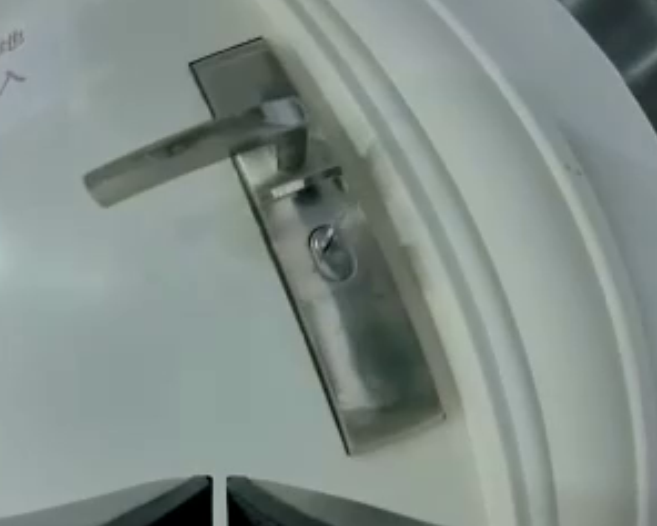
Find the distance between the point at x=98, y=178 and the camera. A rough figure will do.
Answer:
15 centimetres
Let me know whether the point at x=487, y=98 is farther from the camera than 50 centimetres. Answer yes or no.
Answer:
no
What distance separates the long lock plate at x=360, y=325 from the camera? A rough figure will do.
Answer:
22 centimetres
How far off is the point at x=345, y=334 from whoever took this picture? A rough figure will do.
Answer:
22 centimetres
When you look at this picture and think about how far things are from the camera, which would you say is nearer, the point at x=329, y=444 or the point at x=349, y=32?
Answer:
the point at x=329, y=444
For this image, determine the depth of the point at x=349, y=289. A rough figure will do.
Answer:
22 centimetres
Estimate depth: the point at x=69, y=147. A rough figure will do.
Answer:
23 centimetres
